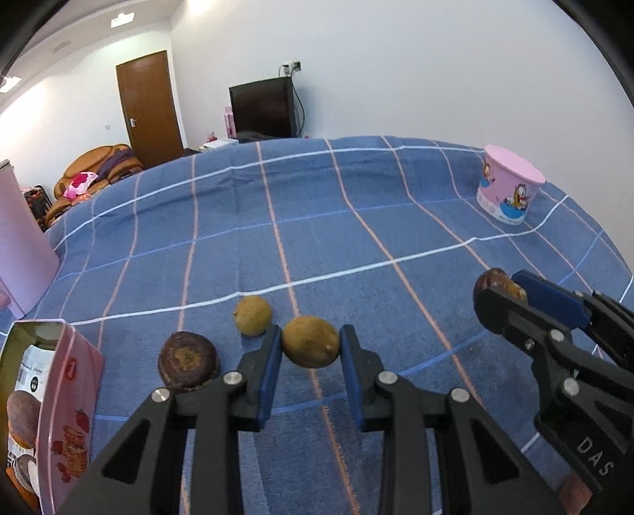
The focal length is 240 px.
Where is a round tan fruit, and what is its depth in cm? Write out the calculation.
Location: (309, 340)
Endpoints: (311, 315), (311, 368)
Span in the image = 368 − 315 = 53 px
Physical span ≈ 2.5 cm
Depth = focal length × physical span ÷ span in the image = 240 × 2.5 ÷ 53 = 11.3 cm
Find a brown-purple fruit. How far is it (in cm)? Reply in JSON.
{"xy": [188, 358], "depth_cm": 12.0}
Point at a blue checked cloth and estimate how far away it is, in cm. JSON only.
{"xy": [368, 233], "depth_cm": 23.1}
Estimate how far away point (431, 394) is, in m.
0.069
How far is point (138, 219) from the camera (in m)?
0.251
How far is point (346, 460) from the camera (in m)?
0.096
